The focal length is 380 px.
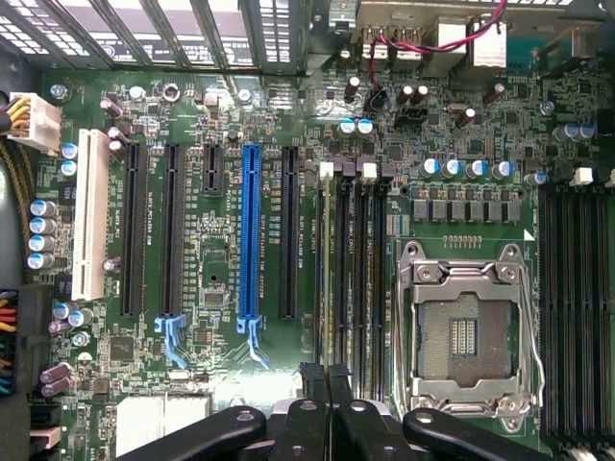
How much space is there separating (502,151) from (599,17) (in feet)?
0.246

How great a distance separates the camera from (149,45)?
18.6 centimetres

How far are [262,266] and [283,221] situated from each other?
0.027 m

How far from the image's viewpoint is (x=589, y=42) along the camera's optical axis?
0.195 m

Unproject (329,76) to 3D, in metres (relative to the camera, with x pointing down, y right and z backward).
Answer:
(-0.089, 0.013, -0.212)

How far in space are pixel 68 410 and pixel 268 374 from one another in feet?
0.351

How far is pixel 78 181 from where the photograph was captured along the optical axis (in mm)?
190

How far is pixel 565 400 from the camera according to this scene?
8.14 inches

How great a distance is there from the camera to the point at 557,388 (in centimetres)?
20.7

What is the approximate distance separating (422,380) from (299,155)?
139 millimetres

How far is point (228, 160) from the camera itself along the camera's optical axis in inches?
8.18

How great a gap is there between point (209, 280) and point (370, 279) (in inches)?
3.42

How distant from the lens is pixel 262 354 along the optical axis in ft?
0.667

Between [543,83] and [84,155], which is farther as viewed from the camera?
[543,83]

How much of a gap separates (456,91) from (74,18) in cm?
19.5

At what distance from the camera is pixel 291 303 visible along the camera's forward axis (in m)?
0.202

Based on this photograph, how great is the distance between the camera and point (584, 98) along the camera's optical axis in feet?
0.717

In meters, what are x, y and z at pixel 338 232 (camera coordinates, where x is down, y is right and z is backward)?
(-0.001, 0.017, -0.207)

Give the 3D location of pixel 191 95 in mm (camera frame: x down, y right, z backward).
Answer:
(-77, -64, -209)

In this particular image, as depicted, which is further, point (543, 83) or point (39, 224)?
point (543, 83)
